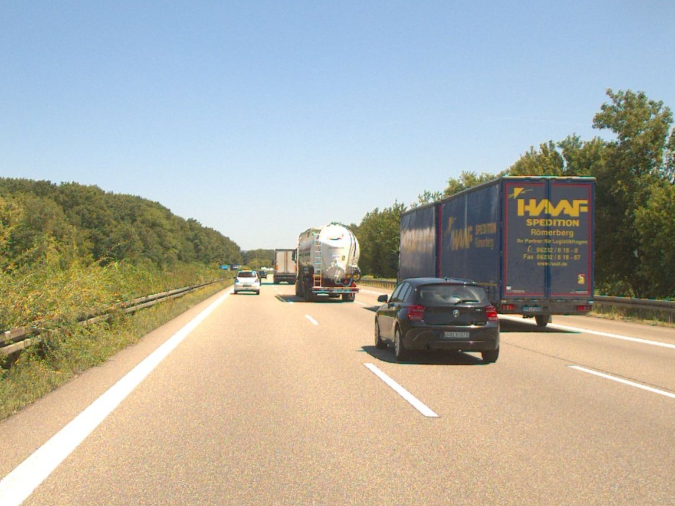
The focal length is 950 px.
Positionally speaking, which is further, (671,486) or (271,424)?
(271,424)

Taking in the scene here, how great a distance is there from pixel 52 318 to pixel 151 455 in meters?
7.40

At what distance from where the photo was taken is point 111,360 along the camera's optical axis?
15.7 metres

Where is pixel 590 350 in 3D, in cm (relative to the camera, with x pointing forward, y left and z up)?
(1949, -506, -186)

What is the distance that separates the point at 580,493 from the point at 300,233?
53.4 metres

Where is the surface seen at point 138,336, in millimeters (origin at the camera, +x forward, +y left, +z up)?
(20611, 4344, -1741)

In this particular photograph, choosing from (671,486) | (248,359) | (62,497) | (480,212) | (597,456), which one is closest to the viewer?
(62,497)

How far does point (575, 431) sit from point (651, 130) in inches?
1569

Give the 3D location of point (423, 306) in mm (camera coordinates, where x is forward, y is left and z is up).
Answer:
(15150, -1343, -803)

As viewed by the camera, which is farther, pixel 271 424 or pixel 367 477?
pixel 271 424

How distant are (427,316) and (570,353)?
16.2ft

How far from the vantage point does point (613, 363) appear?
1673 cm

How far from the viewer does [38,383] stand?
11601 mm

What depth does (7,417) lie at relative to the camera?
31.7ft

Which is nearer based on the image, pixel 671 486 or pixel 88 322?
pixel 671 486

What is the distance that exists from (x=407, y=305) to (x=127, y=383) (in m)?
4.93

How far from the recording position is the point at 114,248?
793 inches

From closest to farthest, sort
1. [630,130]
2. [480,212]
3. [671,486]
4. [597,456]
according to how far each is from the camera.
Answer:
[671,486] → [597,456] → [480,212] → [630,130]

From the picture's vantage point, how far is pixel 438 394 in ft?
40.1

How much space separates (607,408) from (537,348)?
898 cm

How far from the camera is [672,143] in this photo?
46.8 meters

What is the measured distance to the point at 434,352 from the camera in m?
15.4

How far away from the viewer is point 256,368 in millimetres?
15046
